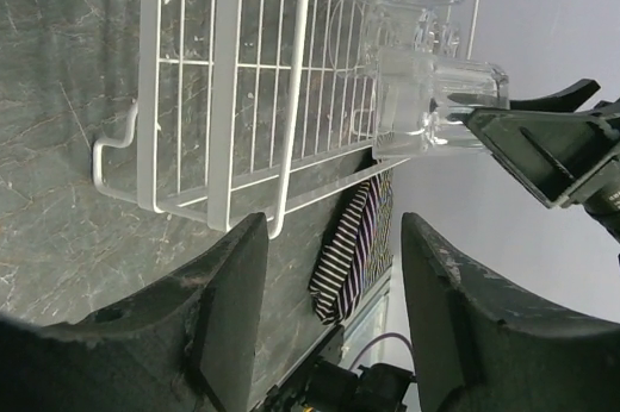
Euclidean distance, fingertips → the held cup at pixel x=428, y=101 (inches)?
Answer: roughly 7.4 in
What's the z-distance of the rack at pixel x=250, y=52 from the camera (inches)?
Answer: roughly 16.4 in
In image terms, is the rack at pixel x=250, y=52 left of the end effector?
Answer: yes
